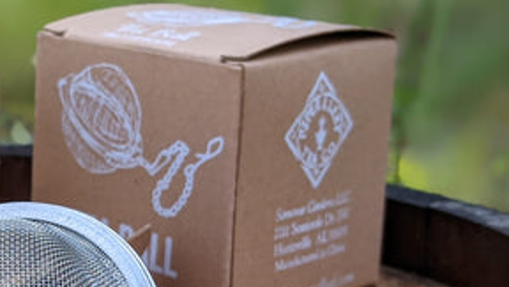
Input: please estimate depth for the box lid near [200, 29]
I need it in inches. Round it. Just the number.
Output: 20
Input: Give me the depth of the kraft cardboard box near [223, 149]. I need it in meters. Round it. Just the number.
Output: 0.48
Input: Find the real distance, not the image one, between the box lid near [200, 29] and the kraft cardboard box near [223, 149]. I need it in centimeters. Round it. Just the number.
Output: 4
